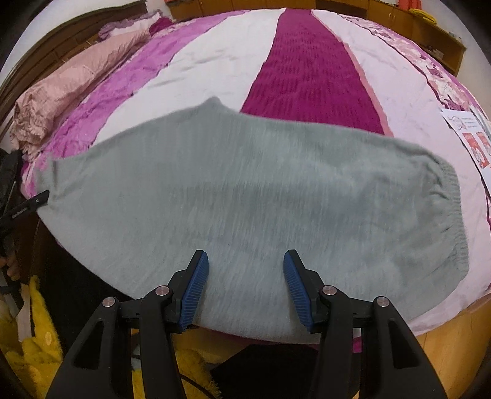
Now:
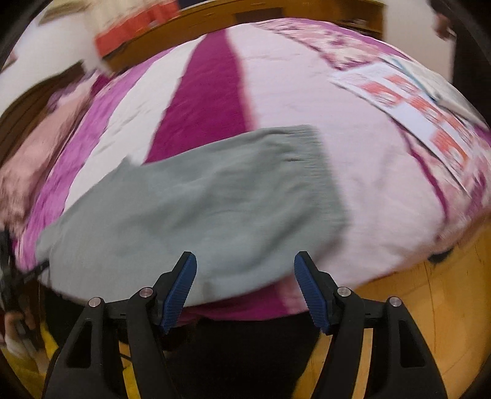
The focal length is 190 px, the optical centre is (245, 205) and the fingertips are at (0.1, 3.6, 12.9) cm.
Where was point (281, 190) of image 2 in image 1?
[430, 223]
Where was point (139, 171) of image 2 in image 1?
[238, 120]
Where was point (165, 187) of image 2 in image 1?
[286, 159]
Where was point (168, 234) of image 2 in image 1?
[289, 224]
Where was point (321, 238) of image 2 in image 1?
[452, 286]
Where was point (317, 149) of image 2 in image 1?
[457, 194]
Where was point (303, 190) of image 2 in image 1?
[444, 231]
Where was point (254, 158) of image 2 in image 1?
[413, 176]
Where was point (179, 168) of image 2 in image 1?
[308, 140]
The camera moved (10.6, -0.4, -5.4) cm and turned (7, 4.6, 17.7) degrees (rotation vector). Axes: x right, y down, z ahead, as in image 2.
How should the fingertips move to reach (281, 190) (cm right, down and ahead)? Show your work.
In image 1: (430, 223)
Lens distortion: too large to triangulate
Depth ≈ 16.2 cm
Right of the camera = (x − centre x) × depth / focal length = (281 − 245) × 16.2 / 190 = 3.1 cm
Down from the camera = (y − centre y) × depth / focal length = (190 − 205) × 16.2 / 190 = -1.3 cm
From the fingertips = (right, down, depth) − fingertips = (3.1, -1.3, 16.2) − (0.1, 3.6, 12.9) = (3.0, -4.9, 3.3) cm
Between the fingers? no
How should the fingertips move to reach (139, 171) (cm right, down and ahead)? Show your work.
In image 1: (238, 120)
Lens distortion: too large to triangulate
Depth ≈ 23.0 cm
Right of the camera ≈ -14.7 cm
Down from the camera ≈ -4.8 cm
From the fingertips = (right, down, depth) − fingertips = (-14.7, -4.8, 23.0) − (0.1, 3.6, 12.9) = (-14.8, -8.4, 10.1) cm
Between the fingers? no
